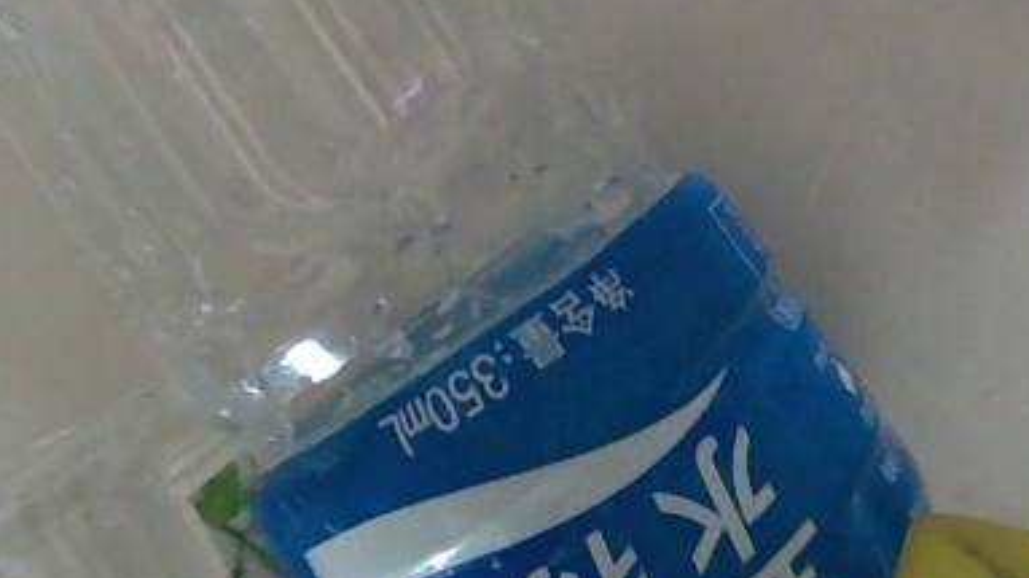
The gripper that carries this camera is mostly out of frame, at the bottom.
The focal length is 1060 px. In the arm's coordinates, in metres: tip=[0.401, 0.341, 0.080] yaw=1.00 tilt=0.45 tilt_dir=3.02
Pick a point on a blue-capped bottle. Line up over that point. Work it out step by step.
Blue-capped bottle: pixel (589, 501)
Spot straight below the gripper: (428, 563)
Offset right in the picture ≈ 0.014 m
Offset up in the picture ≈ 0.008 m
Picture right, in the arm's axes = (cos(yaw), sin(yaw)) = (cos(1.00), sin(1.00)) = (0.540, 0.841)
Picture up, in the arm's axes = (-sin(yaw), cos(yaw)) = (-0.841, 0.540)
Move = offset right × picture right + offset up × picture up = 0.014 × (0.540, 0.841) + 0.008 × (-0.841, 0.540) = (0.001, 0.016) m
Target = tip + move = (0.401, 0.341) + (0.001, 0.016) = (0.402, 0.357) m
Length of the move = √(0.001² + 0.016²) = 0.016 m
Lined up before the move (within 0.02 m)? 0.016 < 0.02, so yes
